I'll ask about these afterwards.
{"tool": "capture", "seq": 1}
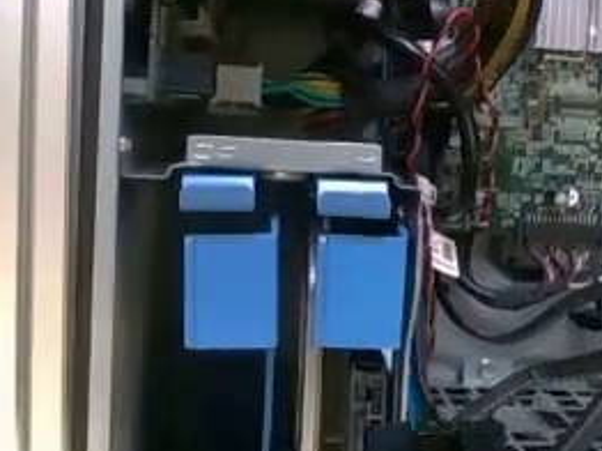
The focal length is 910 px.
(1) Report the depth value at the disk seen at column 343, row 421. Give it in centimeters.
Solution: 21.6 centimetres
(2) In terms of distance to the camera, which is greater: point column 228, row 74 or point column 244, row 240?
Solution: Point column 228, row 74
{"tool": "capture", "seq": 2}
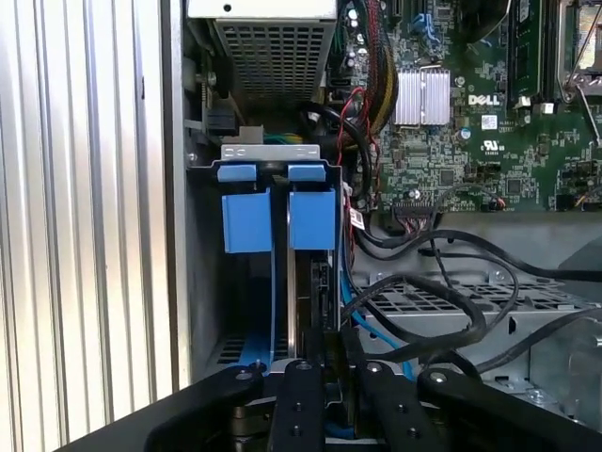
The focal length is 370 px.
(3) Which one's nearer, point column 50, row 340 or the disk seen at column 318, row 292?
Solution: The disk seen at column 318, row 292
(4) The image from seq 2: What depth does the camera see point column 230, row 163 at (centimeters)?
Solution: 16.6 centimetres
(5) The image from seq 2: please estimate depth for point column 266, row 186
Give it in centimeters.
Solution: 17.6 centimetres
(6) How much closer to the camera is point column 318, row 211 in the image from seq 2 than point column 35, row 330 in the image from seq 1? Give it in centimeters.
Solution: 19.5 centimetres
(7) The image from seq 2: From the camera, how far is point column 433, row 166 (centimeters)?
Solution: 30.6 centimetres
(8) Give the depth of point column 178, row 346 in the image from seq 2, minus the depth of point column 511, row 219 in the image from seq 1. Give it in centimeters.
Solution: -18.6 centimetres
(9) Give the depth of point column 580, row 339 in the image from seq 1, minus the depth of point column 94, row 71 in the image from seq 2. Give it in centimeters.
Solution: 5.2 centimetres
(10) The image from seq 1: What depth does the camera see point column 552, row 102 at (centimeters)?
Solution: 34.3 centimetres
